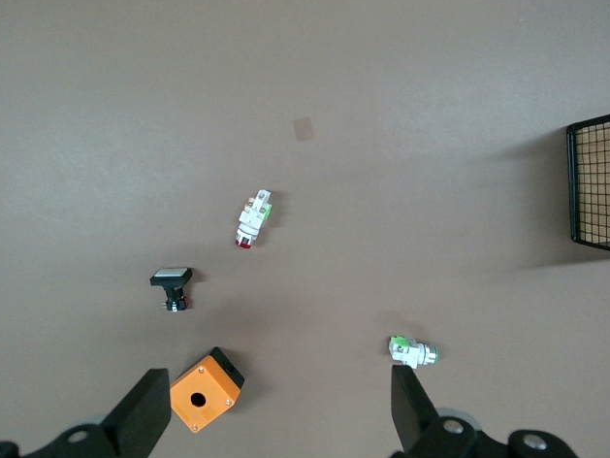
Judging by depth only, is the point at x=116, y=354 nearer to the viewer than the point at x=164, y=421? Format: JSON
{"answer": false}
Camera-to-point at x=488, y=145 range? [cm] Round it. Format: JSON
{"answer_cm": 50}
What distance is the point at x=19, y=49 from the camera at? [cm] Round it. Format: JSON
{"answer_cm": 53}
Would you say the point at x=386, y=201 lies more than 90 centimeters from where the camera is? Format: JSON
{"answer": false}
The point at x=263, y=258 is how far from the camera? [cm] Round it. Format: JSON
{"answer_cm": 54}
I'd like the distance from the camera to the point at x=326, y=61. [cm] Round it. Format: JSON
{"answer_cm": 50}
